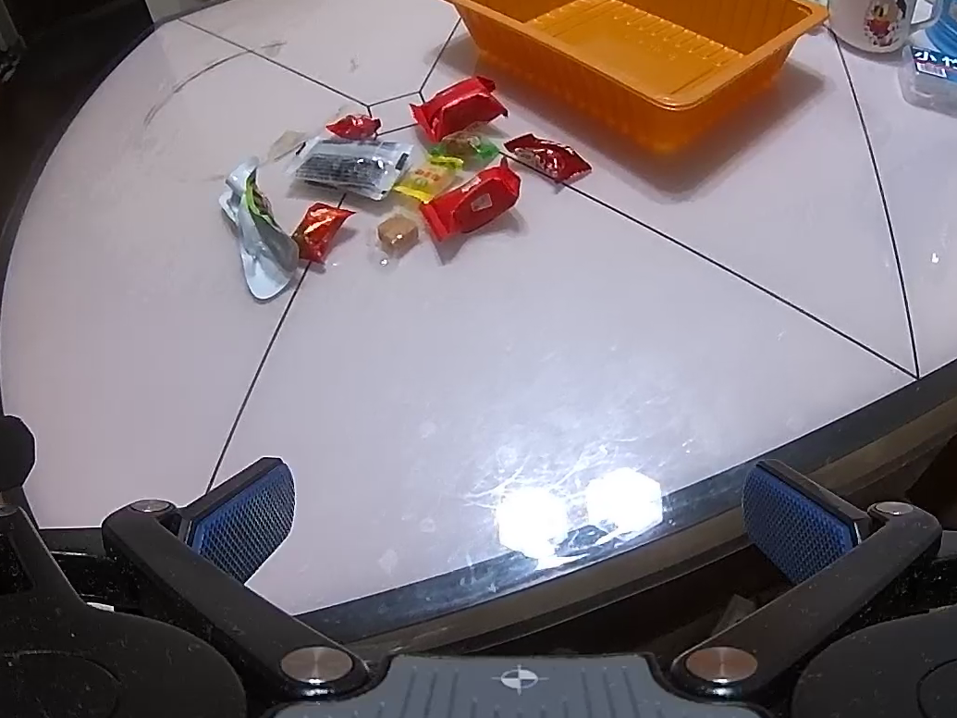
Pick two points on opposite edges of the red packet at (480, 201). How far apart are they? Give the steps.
Real size: about 6.7 cm
Edge pixels: (426, 230), (520, 180)
Size in the image = sqrt((520 - 426)^2 + (230 - 180)^2) = 106 px
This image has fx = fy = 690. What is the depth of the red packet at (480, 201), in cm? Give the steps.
Depth = focal length * real size / size in the image = 690 * 6.7 / 106 = 43.6 cm
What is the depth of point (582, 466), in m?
0.337
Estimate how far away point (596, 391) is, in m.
0.365
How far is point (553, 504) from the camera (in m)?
0.325
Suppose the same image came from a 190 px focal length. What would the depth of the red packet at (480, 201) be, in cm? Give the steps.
Depth = focal length * real size / size in the image = 190 * 6.7 / 106 = 12.0 cm
